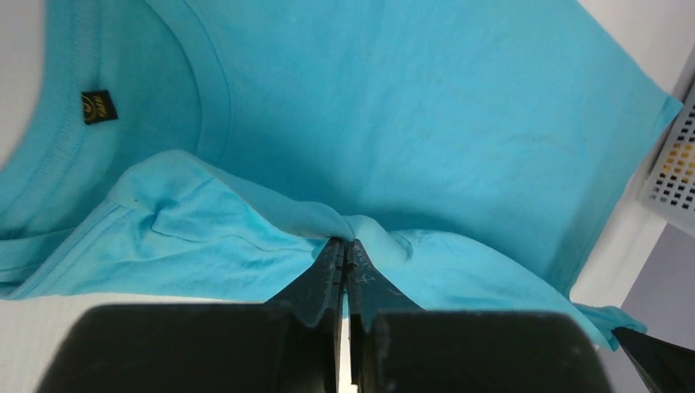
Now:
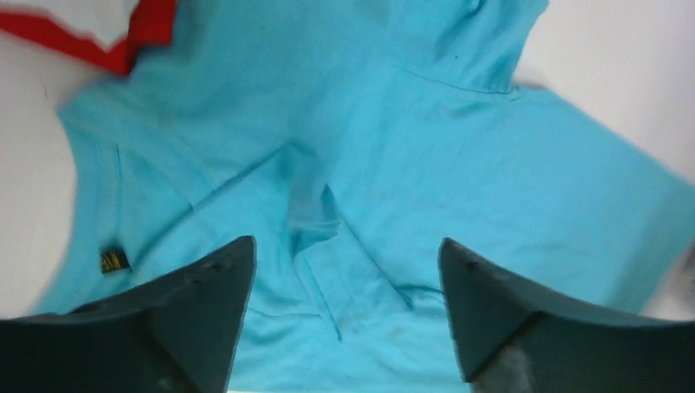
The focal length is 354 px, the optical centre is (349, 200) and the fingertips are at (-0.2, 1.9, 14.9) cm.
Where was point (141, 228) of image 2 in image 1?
[129, 71]
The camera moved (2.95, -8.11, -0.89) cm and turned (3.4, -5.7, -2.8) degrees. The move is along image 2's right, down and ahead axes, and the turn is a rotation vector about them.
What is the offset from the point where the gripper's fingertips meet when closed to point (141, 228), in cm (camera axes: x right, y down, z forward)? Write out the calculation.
Match in image 1: (129, 71)
Lens distortion: small
Without the rotation = (129, 71) rotated by (-3.4, 5.7, 2.8) degrees = (184, 91)
Disparity in y = 91 - 228 = -137 px
Pixels from centre = 91 - 200 = -109 px
Depth = (focal length * move down - pixels from centre * move ahead) / disparity = (354 * (-8.11) - (-109) * (-0.89)) / (-137) = (-2870.94 - 97.01) / (-137) = -2967.95 / (-137) = 21.7 cm
Right of the camera ~ -12.9 cm
Down from the camera ~ 1.7 cm
From the fingertips = (right, down, depth) - fingertips = (-12.9, 1.7, 21.7) - (-0.2, 1.9, 14.9) = (-12.7, -0.2, 6.8) cm
Would closing now pinch that exact spot? no
